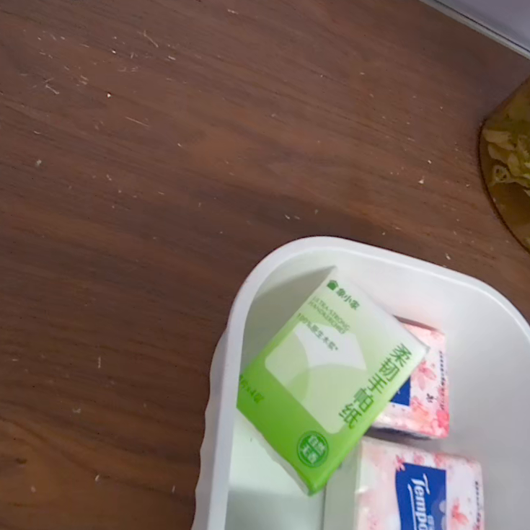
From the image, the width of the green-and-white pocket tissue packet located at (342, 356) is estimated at 5.0 cm.
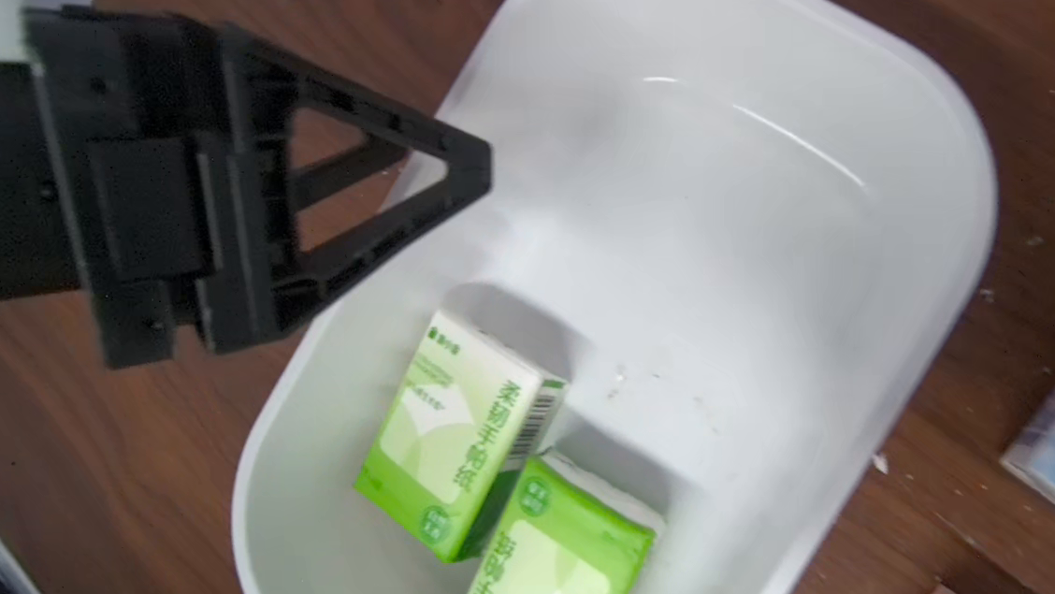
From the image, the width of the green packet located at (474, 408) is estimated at 5.2 cm.
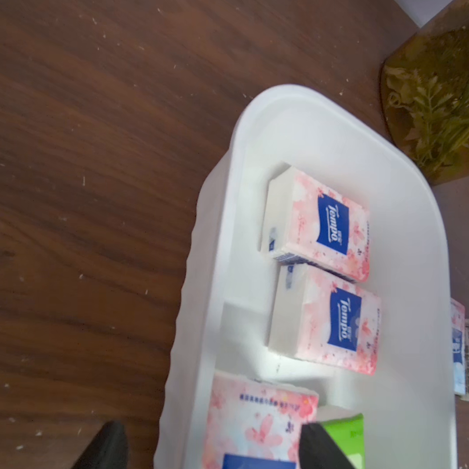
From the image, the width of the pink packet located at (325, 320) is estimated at 5.0 cm.
